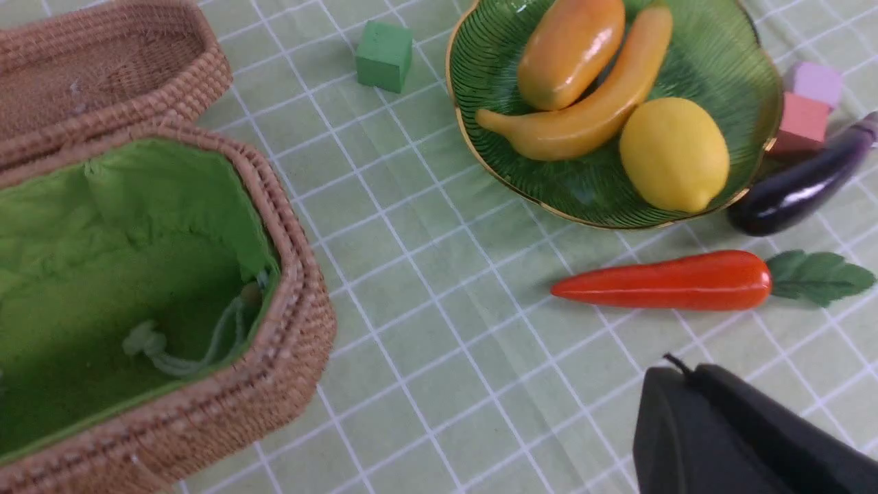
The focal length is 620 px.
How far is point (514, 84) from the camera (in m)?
0.49
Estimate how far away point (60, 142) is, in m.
0.34
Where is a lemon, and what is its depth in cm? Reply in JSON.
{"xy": [672, 143], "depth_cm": 39.8}
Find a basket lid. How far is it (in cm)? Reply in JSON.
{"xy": [117, 64], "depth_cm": 44.4}
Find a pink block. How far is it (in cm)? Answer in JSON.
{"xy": [815, 83], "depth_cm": 48.2}
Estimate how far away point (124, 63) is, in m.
0.44
